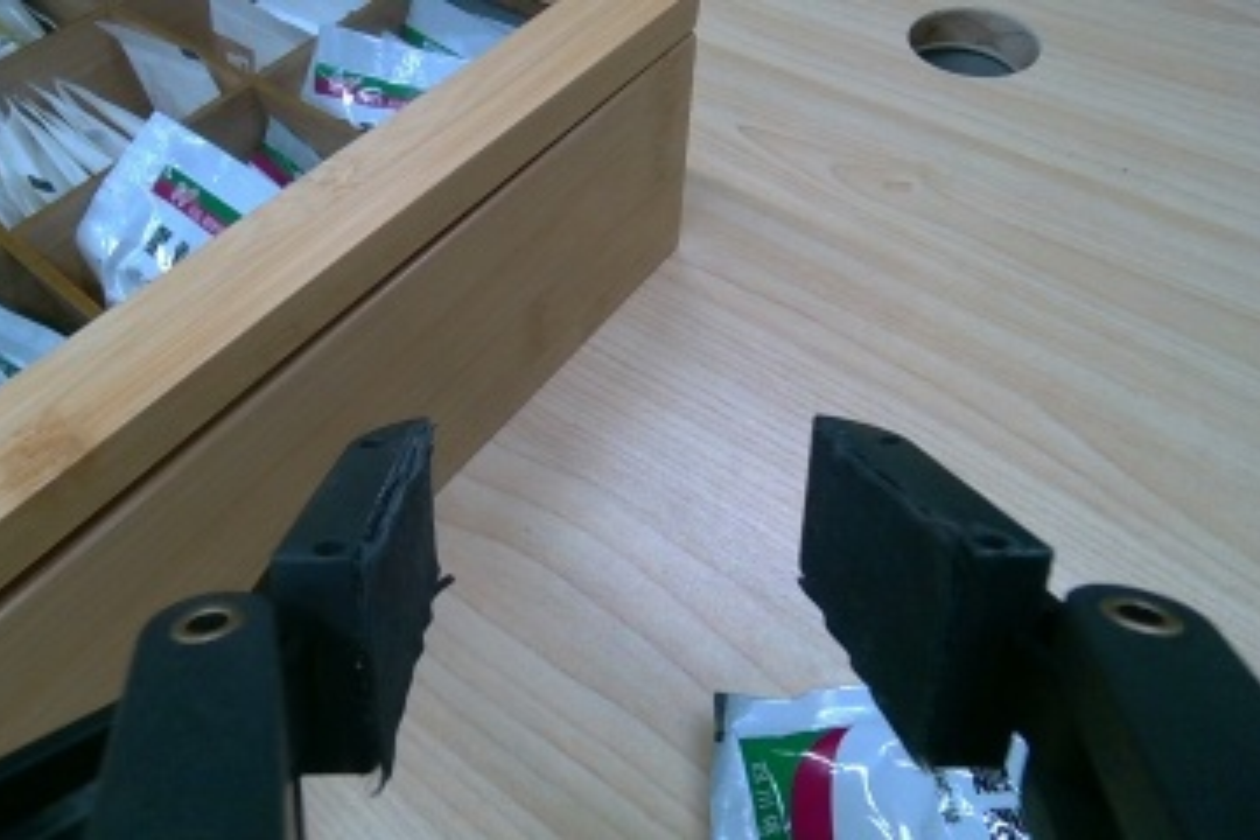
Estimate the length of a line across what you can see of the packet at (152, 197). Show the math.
Actual size ≈ 4.0 cm
Opposite edges: (83, 246), (221, 150)
Apparent size = √((221 - 83)² + (246 - 150)²) = 168 px
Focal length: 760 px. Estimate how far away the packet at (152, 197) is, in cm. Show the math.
Depth = focal length × actual size / apparent size = 760 × 4.0 / 168 = 18.1 cm
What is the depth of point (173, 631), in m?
0.064
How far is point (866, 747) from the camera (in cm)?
15.8
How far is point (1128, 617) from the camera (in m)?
0.064
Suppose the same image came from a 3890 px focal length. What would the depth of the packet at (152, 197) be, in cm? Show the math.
Depth = focal length × actual size / apparent size = 3890 × 4.0 / 168 = 92.6 cm
